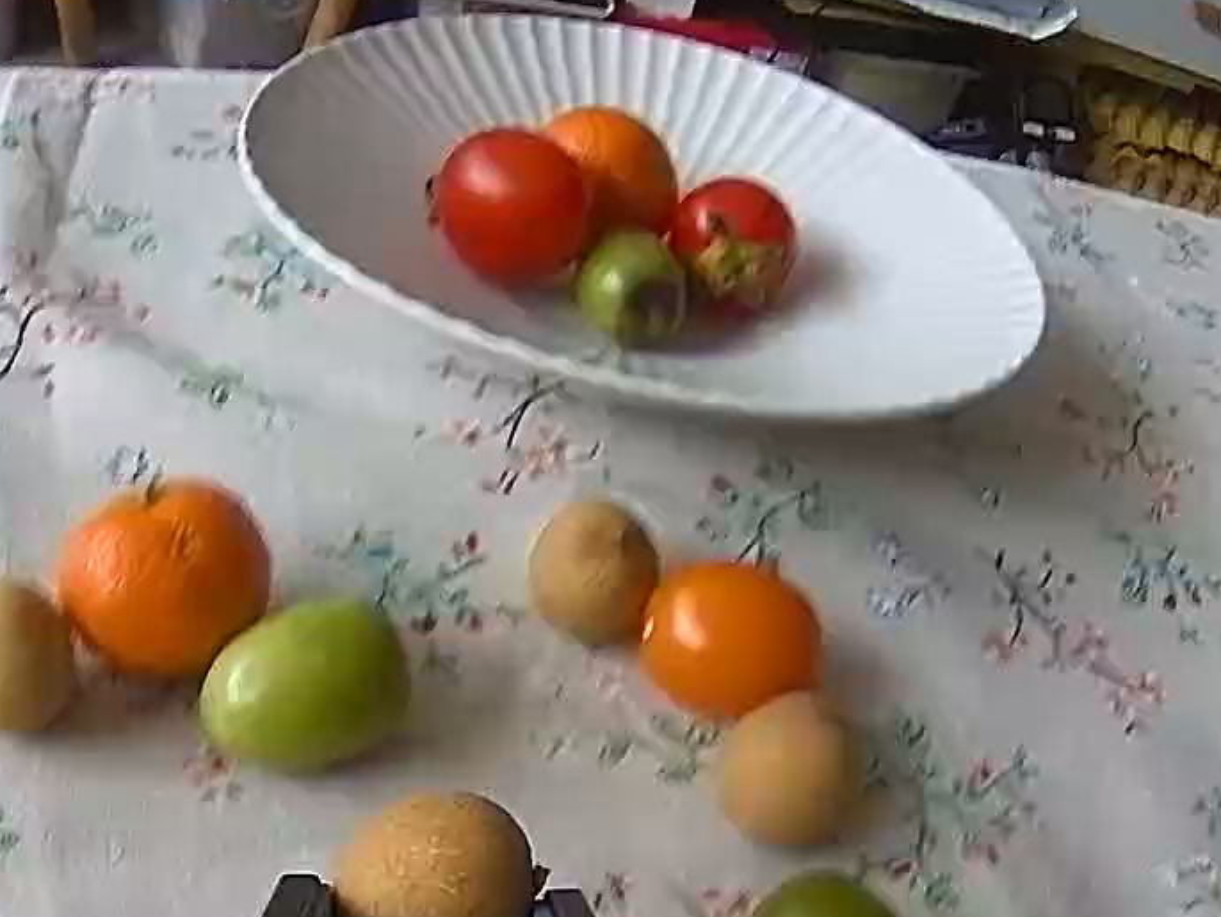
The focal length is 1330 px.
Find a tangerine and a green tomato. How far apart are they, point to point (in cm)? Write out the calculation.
Tangerine: at (166, 568), depth ≈ 21.9 cm
Green tomato: at (305, 688), depth ≈ 21.6 cm
Gap across the image ≈ 3.1 cm
Depth gap = 21.9 − 21.6 = 0.3 cm
Total distance = √(gap across the image² + depth gap²) = √(3.1² + 0.3²) = 3.1 cm
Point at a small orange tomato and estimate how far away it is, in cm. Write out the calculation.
Position in the image: (730, 640)
Opposite edges: (641, 641), (819, 641)
Apparent span = 819 − 641 = 178 px
True span ≈ 3.4 cm
Distance = focal length × true span / apparent span = 1330 × 3.4 / 178 = 25.4 cm
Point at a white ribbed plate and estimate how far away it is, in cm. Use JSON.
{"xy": [908, 310], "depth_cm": 32.7}
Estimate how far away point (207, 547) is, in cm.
22.3
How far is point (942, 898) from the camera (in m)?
0.23
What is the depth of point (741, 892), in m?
0.22
